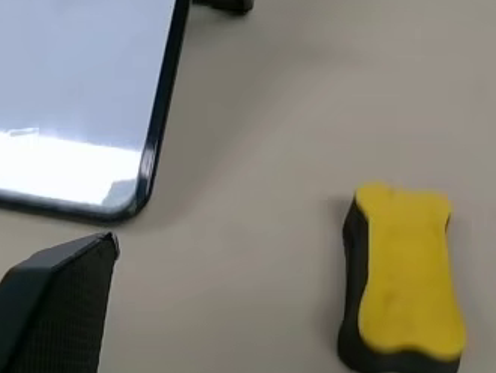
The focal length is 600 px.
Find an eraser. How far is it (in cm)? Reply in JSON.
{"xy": [403, 300], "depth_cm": 18.8}
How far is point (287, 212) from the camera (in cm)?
22.7
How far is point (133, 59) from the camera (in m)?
0.215
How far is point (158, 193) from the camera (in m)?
0.227
